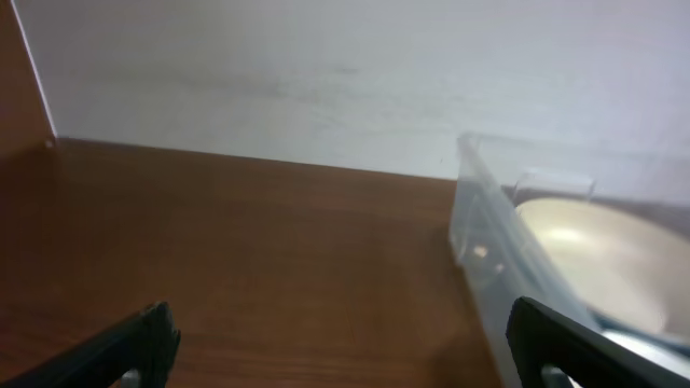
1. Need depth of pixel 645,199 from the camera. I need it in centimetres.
Around 44.2 centimetres.
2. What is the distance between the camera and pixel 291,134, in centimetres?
61.1 centimetres or so.
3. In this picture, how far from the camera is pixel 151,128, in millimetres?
It's roughly 617 millimetres from the lens.
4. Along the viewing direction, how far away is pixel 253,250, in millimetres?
Close to 405 millimetres.
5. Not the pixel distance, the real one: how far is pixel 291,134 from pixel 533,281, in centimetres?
Just about 48.2 centimetres.
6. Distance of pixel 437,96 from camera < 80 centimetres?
Yes.
